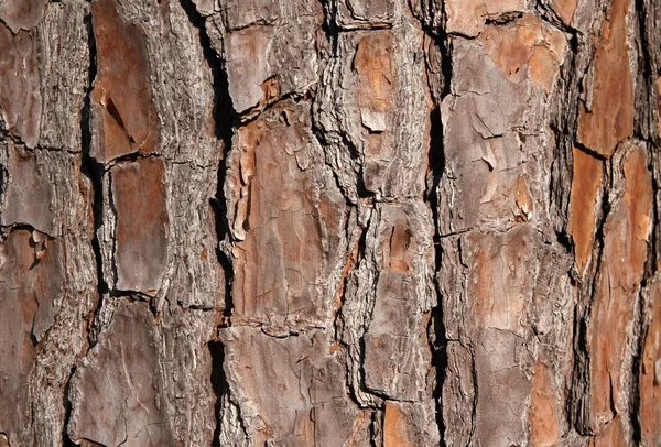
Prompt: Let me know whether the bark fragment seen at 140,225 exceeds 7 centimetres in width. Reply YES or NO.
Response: NO.

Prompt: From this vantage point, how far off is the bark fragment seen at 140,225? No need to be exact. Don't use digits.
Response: Seventy-eight centimetres.

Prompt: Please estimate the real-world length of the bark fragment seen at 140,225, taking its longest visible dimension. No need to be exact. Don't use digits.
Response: Eight centimetres.

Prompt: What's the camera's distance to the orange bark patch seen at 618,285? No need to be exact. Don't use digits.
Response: Eighty-two centimetres.

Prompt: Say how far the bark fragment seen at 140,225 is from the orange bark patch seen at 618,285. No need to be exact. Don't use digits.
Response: Twenty-nine centimetres.

